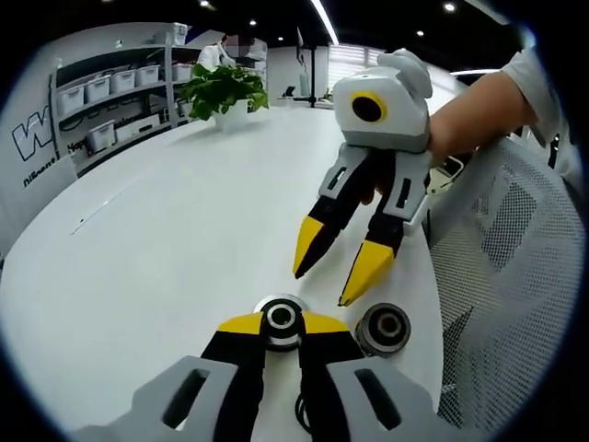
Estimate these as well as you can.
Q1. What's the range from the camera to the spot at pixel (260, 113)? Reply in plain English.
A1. Judging by eye, the spot at pixel (260, 113) is 1.160 metres from the camera.

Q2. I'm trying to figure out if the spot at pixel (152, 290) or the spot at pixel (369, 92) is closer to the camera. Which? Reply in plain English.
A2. Between the spot at pixel (152, 290) and the spot at pixel (369, 92), the one more in the foreground is the spot at pixel (369, 92).

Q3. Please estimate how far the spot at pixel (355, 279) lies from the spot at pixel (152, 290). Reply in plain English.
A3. The spot at pixel (355, 279) and the spot at pixel (152, 290) sit about 0.182 metres from each other.

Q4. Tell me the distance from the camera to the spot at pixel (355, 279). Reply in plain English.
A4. Relative to the camera, the spot at pixel (355, 279) sits at a depth of 0.117 metres.

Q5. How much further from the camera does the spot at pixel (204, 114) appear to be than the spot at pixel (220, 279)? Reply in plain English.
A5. From the camera, the spot at pixel (204, 114) is more distant than the spot at pixel (220, 279) by 0.445 metres.

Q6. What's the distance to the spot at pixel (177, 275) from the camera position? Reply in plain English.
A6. The spot at pixel (177, 275) appears at a camera distance of 0.166 metres.

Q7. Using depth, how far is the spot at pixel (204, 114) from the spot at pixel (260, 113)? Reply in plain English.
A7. The direct distance between the spot at pixel (204, 114) and the spot at pixel (260, 113) works out to 0.651 metres.

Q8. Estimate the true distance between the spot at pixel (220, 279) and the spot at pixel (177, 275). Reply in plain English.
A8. The straight-line distance between the spot at pixel (220, 279) and the spot at pixel (177, 275) is 0.048 metres.

